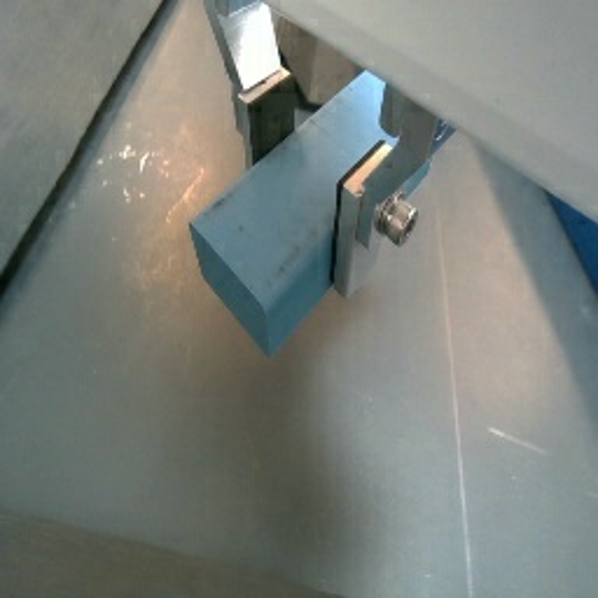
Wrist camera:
Need to know the nearer one: the point at column 267, row 276 or the point at column 365, row 113.
The point at column 267, row 276
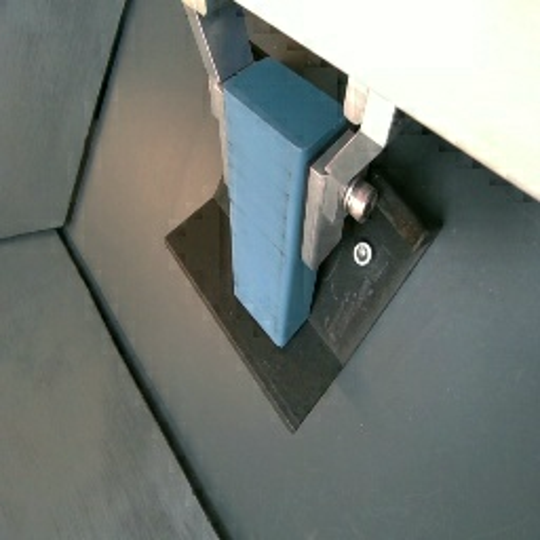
Need to know the nearer one: the dark fixture at pixel column 319, row 338 or the point at column 408, row 218.
The point at column 408, row 218
